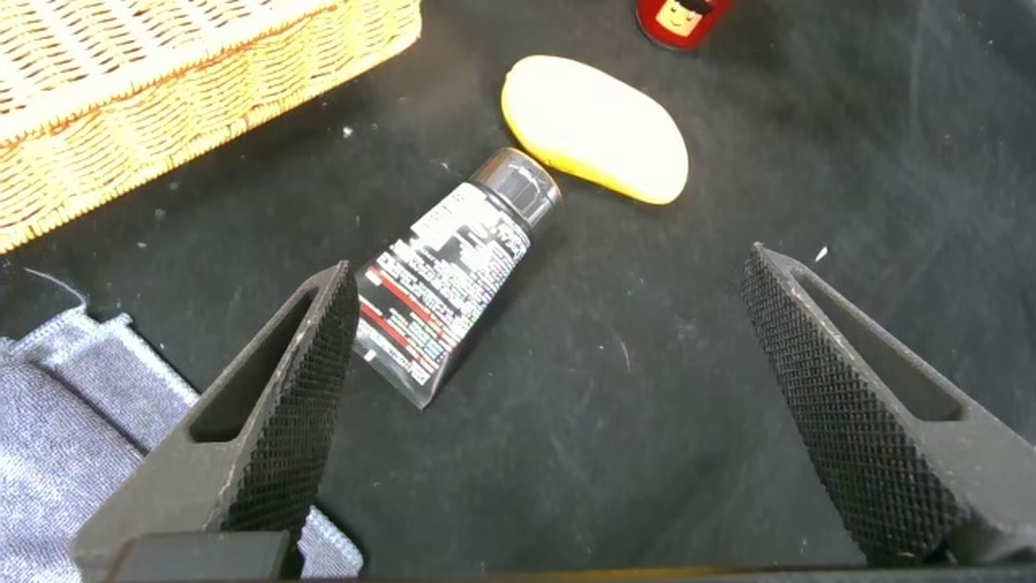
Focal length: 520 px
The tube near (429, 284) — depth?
Approximately 25.6 cm.

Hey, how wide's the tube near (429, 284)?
Something like 5.4 cm.

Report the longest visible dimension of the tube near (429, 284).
About 13.0 cm, I think.

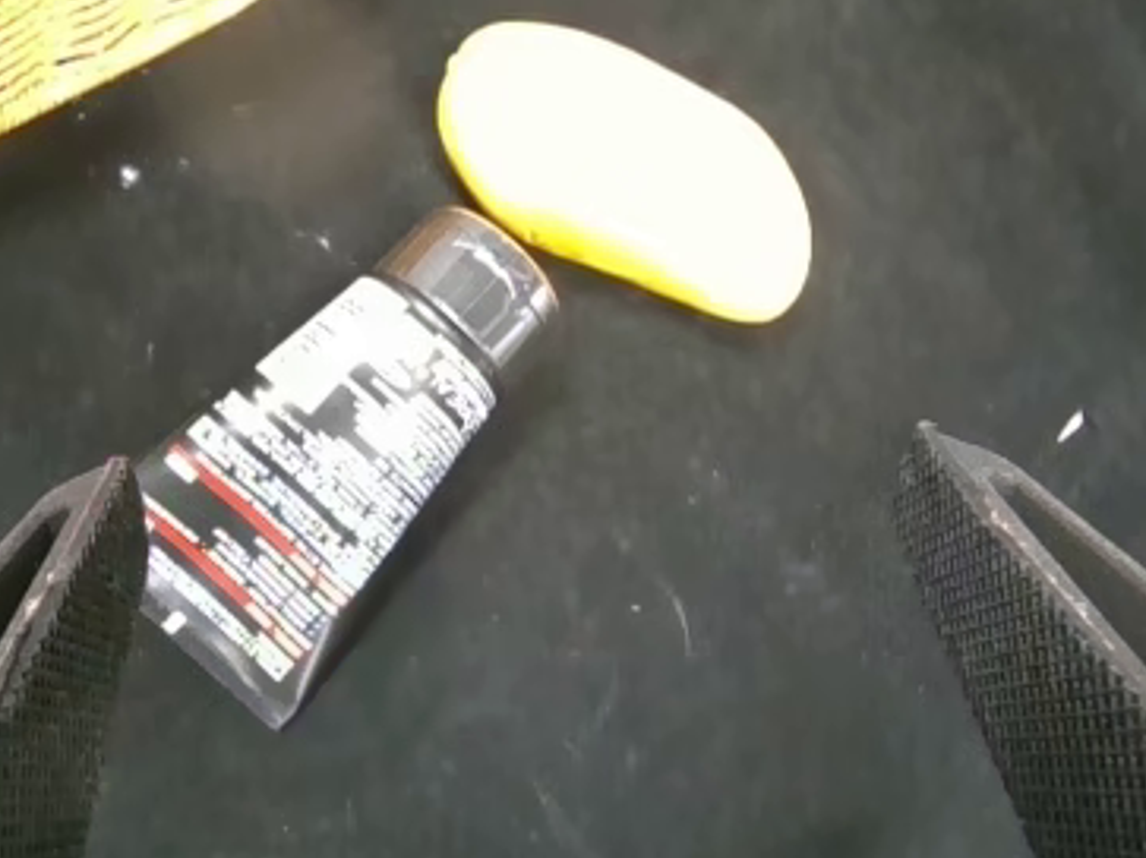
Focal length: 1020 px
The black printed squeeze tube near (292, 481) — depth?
Approximately 25.0 cm.

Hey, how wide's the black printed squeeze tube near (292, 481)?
Something like 5.4 cm.

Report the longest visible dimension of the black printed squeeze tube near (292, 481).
About 13.0 cm, I think.

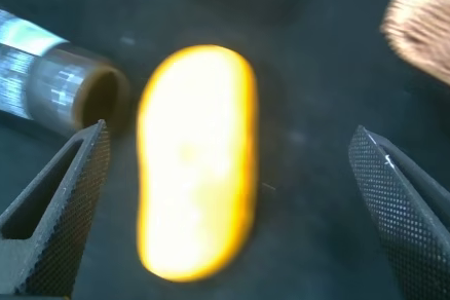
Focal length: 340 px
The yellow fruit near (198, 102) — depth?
Approximately 16.1 cm.

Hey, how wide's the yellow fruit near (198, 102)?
Something like 5.9 cm.

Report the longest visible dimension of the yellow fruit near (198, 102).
About 11.6 cm, I think.

